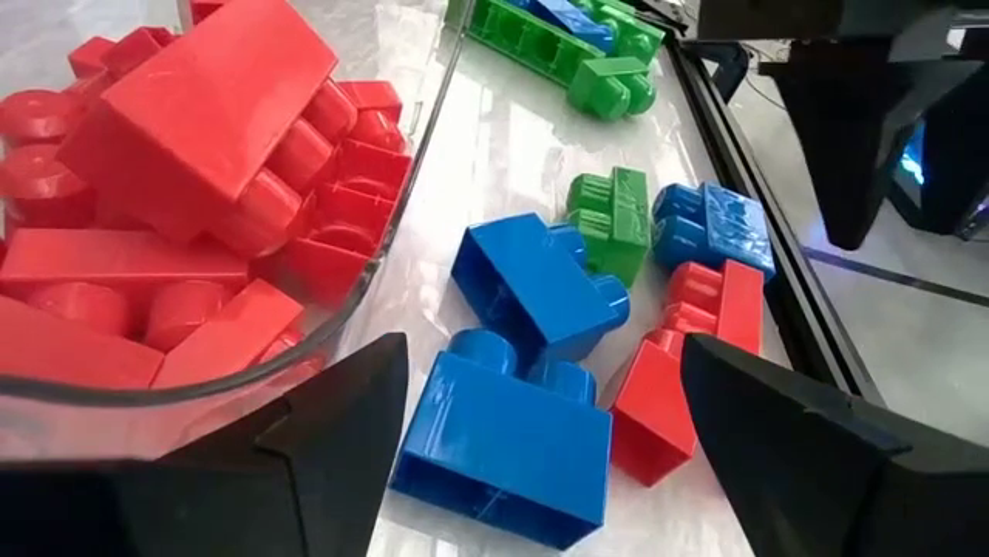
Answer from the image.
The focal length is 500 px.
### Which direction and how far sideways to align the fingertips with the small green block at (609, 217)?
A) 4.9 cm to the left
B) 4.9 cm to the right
B

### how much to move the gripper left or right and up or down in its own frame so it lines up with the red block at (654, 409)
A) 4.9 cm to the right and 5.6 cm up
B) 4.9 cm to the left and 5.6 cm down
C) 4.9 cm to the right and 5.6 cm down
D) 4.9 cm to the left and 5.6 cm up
C

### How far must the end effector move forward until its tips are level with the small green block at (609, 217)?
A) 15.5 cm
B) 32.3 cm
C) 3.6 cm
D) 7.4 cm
A

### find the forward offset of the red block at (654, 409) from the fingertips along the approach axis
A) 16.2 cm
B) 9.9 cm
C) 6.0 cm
C

